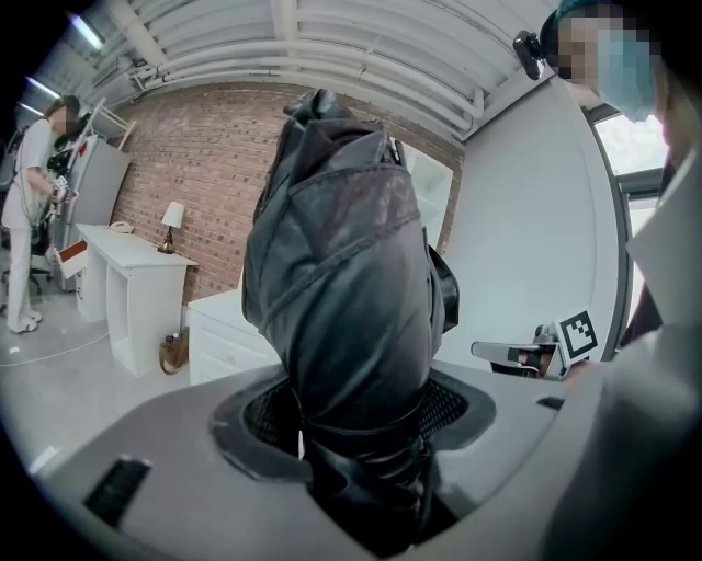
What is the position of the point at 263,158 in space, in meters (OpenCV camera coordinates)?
(-0.676, -0.927, 1.014)

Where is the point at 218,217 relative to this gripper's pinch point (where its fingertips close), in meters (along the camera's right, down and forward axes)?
(-1.011, -0.518, 0.899)

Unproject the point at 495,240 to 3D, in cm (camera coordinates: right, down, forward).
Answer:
(92.5, -25.0, 86.2)

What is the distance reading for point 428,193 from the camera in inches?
44.42

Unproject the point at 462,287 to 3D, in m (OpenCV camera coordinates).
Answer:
(0.772, 0.061, 1.037)

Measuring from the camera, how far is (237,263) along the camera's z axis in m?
1.070

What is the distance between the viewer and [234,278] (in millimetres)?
1076

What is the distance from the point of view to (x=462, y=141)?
124.8cm

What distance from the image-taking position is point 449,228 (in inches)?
50.75

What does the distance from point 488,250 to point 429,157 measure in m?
0.729

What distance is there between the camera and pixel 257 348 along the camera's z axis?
1.610ft

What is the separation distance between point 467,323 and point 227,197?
190.0 cm

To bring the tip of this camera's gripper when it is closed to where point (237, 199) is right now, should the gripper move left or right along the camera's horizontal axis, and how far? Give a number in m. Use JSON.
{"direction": "left", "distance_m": 0.860}

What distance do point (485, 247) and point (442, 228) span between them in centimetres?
43.3

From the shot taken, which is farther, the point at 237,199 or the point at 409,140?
the point at 409,140

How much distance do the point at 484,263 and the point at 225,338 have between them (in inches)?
55.24

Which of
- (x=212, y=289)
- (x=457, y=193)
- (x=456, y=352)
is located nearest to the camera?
(x=456, y=352)

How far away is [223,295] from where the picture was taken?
63.6cm

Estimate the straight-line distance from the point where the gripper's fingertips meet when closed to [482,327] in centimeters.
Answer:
105.0

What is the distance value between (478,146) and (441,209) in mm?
1040

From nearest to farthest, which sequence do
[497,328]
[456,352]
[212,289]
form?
[497,328]
[456,352]
[212,289]

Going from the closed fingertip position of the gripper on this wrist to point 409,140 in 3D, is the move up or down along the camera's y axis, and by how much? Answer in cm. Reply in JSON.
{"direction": "up", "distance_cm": 128.2}

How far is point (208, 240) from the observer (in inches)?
39.84

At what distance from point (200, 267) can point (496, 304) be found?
202.2cm

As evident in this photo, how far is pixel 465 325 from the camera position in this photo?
3.006 ft
